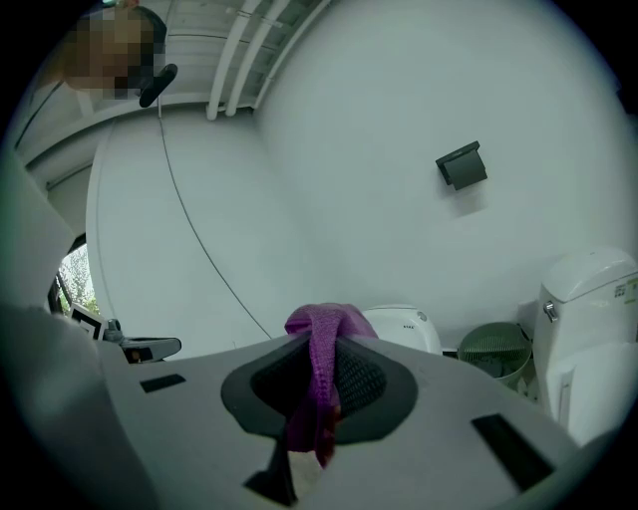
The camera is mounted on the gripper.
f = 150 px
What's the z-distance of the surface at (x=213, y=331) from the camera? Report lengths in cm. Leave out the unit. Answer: 73.3
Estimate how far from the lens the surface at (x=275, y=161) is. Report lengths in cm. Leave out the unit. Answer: 123.2
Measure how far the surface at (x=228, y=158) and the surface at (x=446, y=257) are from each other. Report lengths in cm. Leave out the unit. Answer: 165.8
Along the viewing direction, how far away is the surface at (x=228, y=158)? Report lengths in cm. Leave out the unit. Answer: 101.2
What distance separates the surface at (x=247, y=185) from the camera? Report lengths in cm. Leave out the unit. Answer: 107.6
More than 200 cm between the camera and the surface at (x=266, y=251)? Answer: No.
